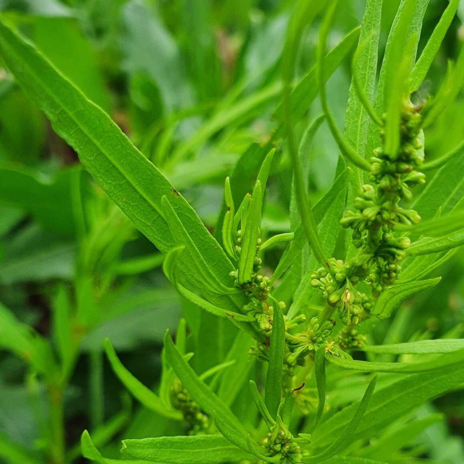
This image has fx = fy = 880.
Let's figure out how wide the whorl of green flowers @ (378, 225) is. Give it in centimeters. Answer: About 1.2cm.
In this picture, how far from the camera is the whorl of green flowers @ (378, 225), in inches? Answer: That's 6.3in.
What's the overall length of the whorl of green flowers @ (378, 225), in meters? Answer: Somewhere around 0.041m.
